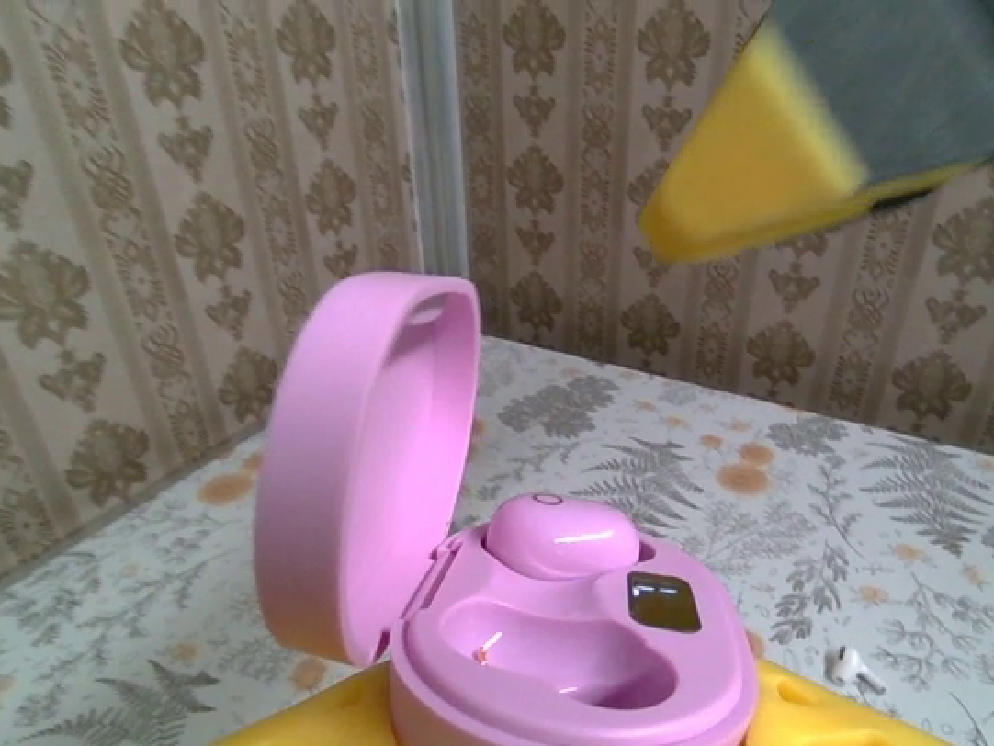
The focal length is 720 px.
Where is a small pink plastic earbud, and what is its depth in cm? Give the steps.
Pixel: (542, 533)
Edges: (485, 537), (638, 537)
Size in pixels = 638 − 485 = 153 px
Real size ≈ 2.1 cm
Distance = focal length × real size ÷ size in pixels = 720 × 2.1 ÷ 153 = 9.9 cm
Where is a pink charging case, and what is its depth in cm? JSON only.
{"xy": [572, 662], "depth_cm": 7.8}
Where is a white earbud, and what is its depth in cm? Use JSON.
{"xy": [846, 666], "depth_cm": 40.4}
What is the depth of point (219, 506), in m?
0.542
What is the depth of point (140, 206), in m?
0.526
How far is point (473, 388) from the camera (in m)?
0.106
